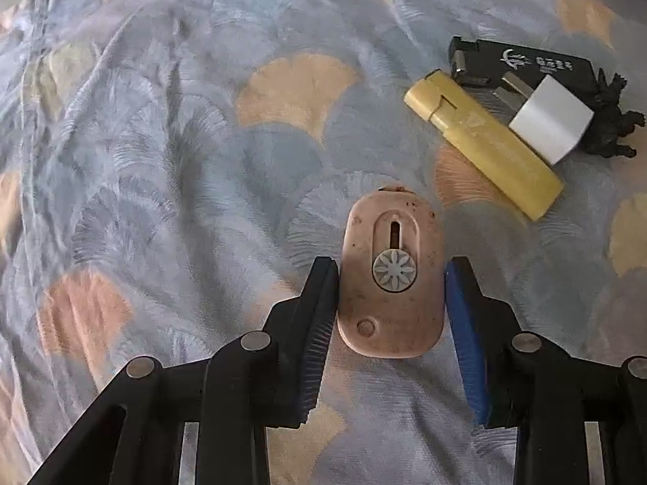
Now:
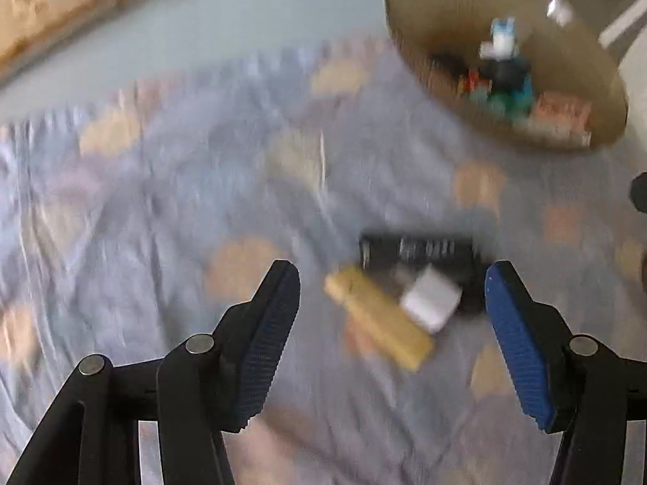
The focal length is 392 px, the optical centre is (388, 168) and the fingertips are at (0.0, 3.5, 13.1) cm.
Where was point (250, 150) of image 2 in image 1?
out of view
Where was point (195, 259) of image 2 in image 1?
[227, 79]
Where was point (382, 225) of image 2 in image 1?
[476, 37]
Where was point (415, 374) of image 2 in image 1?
[537, 231]
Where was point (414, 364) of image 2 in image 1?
[536, 210]
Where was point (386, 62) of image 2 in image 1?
out of view
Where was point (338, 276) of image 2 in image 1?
[424, 88]
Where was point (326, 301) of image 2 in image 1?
[407, 124]
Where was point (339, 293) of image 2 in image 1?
[425, 111]
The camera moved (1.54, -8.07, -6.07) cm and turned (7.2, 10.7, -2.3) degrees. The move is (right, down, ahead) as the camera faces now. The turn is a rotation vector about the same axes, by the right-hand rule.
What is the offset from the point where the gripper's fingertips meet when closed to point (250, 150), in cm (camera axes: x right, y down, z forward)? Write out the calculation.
Same point in image 1: out of view, so can't triangulate
Estimated depth ≈ 26.5 cm
Right of the camera ≈ -9.8 cm
Down from the camera ≈ -1.3 cm
From the fingertips = (right, down, depth) - fingertips = (-9.8, -1.3, 26.5) - (0.0, 3.5, 13.1) = (-9.8, -4.8, 13.4) cm
Would closing now pinch that exact spot? no
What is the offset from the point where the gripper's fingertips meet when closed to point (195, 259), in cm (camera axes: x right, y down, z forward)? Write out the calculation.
Same point in image 1: (227, 79)
Lens distortion: too large to triangulate
Estimated depth ≈ 21.5 cm
Right of the camera ≈ -11.9 cm
Down from the camera ≈ 5.6 cm
From the fingertips = (right, down, depth) - fingertips = (-11.9, 5.6, 21.5) - (0.0, 3.5, 13.1) = (-11.9, 2.1, 8.4) cm
Would closing now pinch that exact spot? no
